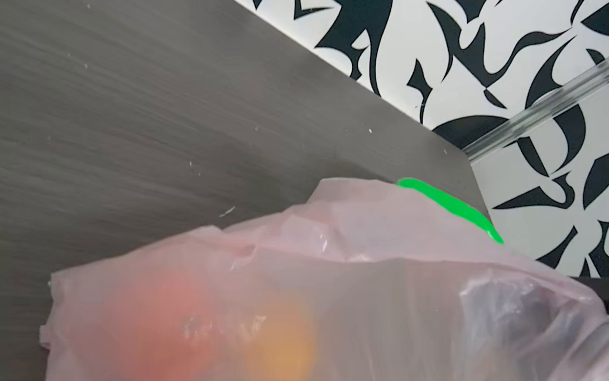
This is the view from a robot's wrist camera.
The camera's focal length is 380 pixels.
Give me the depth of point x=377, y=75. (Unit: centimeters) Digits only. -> 75
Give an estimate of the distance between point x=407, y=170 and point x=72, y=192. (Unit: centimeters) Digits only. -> 55
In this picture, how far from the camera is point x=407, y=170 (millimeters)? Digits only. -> 685
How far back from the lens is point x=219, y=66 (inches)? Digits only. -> 18
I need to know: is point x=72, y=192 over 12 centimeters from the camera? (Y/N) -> Y.
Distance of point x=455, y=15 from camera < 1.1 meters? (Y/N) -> Y.
